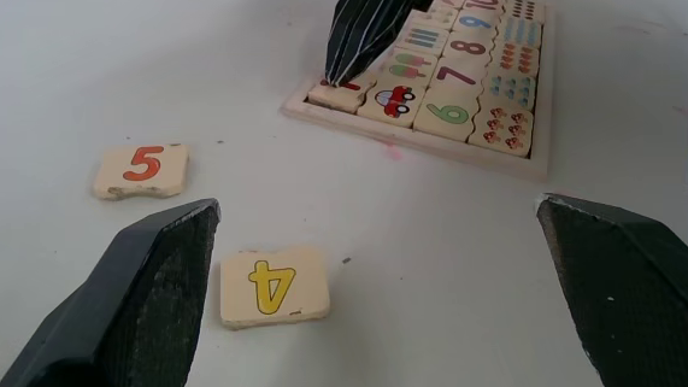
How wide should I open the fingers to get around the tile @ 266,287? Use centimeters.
3.5 cm

